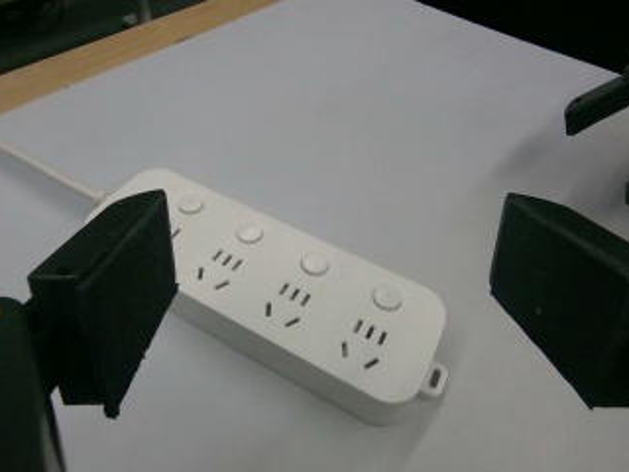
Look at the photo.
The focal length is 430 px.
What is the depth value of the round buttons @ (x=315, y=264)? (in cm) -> It's roughly 23.0 centimeters from the lens.
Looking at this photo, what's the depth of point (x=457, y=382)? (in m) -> It's roughly 0.226 meters from the lens.
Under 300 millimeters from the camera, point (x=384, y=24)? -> No
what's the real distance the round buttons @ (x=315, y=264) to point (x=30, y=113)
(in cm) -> Around 29.9 centimeters, point to point.
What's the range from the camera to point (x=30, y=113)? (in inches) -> Close to 14.0 inches.
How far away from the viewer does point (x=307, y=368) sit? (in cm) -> That's 20.2 centimeters.
